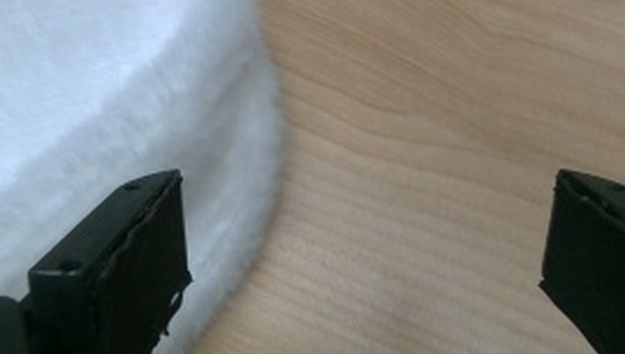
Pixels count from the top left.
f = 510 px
Is it more than 10 cm from the camera to the point at (197, 179)?
=> Yes
what depth is the point at (253, 91) at
In centimetres, please. A rough figure will do.
=> 16
Note to self: check how much farther the point at (498, 177) is from the camera than the point at (86, 165). In centimetres, please. A rough figure will do.
=> 4
How far away does the point at (105, 133) sit from the point where this was shot in centimetres? A rough figure will do.
=> 13
How far away does the point at (38, 149) sit from the point where this was shot in centimetres? A rough figure will do.
=> 14
